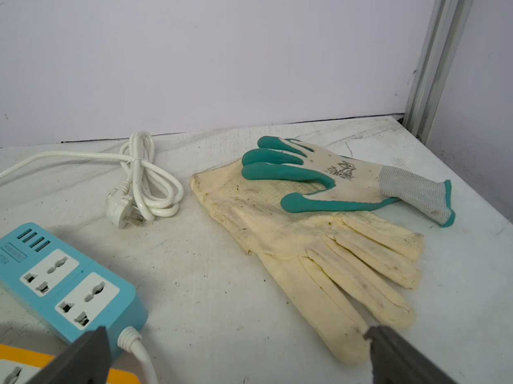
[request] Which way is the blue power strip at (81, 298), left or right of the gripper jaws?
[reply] Left
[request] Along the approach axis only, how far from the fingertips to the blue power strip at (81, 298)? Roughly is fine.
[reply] About 9 cm
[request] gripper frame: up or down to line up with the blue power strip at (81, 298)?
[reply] Down
